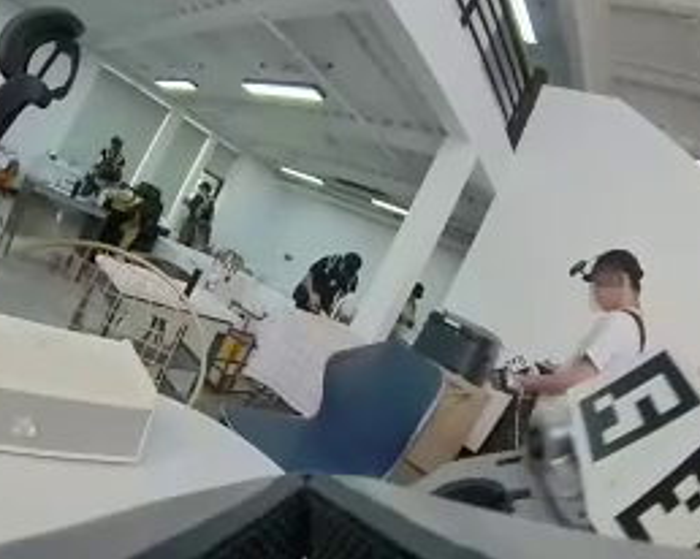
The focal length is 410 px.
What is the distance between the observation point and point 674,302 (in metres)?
3.035

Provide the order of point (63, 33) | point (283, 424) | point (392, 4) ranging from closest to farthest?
1. point (63, 33)
2. point (283, 424)
3. point (392, 4)

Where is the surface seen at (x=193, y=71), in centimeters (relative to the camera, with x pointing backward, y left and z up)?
(-467.2, 195.7, 268.8)

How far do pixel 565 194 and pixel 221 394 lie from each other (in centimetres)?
343.2

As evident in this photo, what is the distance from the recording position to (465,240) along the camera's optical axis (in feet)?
18.662

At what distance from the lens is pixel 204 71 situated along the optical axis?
4.642 meters

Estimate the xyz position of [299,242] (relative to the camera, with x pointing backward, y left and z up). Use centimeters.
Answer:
(-563.2, 69.4, 51.3)

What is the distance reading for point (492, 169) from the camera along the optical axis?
366.1cm

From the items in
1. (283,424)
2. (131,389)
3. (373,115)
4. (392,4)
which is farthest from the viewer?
(373,115)

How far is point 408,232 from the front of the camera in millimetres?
3279

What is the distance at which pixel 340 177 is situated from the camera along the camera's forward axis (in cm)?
522.2

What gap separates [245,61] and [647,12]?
5446mm

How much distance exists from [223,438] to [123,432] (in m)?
0.194

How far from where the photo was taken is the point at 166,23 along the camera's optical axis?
3580mm

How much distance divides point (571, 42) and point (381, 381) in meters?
5.421

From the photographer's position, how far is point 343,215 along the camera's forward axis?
5628 millimetres

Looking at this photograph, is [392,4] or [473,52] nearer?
[392,4]

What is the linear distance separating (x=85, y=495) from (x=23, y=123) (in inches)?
243.16

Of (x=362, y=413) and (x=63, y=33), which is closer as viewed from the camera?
(x=63, y=33)

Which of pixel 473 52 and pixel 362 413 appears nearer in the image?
pixel 362 413

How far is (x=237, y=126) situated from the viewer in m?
5.062

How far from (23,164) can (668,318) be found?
7.536 m

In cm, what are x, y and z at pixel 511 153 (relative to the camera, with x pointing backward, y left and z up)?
(-386.3, -160.5, 123.6)
